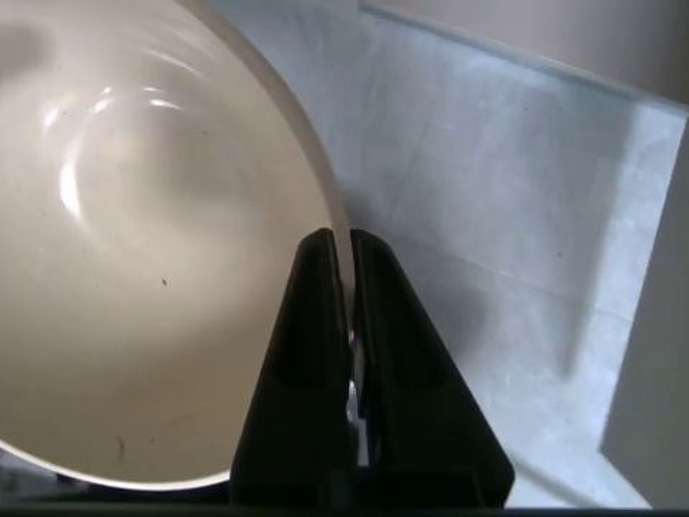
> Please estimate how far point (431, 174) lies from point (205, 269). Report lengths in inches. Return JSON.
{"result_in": 21.4}
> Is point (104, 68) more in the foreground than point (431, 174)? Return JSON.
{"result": true}
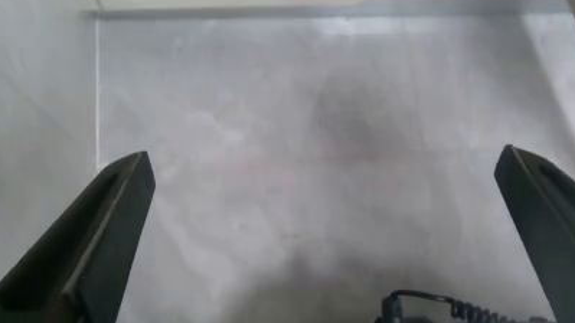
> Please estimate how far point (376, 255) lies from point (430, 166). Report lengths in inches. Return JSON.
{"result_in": 7.5}
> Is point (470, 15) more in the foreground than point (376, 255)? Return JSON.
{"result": false}
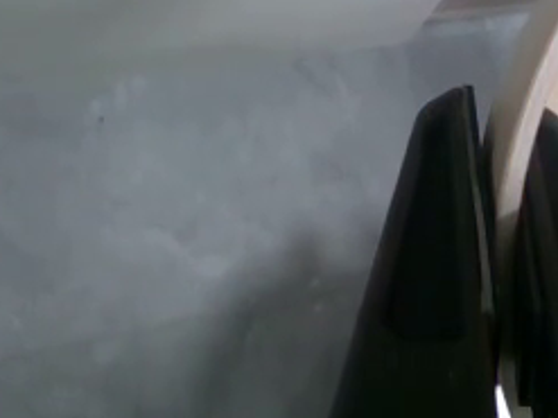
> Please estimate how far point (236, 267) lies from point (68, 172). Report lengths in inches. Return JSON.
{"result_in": 7.2}
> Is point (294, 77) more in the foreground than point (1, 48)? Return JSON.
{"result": false}
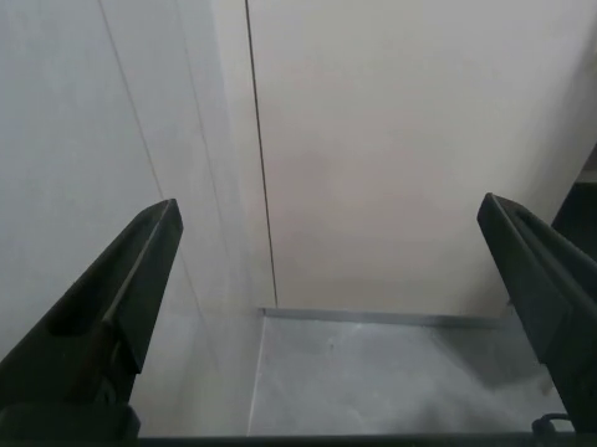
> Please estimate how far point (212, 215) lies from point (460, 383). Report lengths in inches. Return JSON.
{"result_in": 23.8}
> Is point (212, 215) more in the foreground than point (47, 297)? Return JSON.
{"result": false}
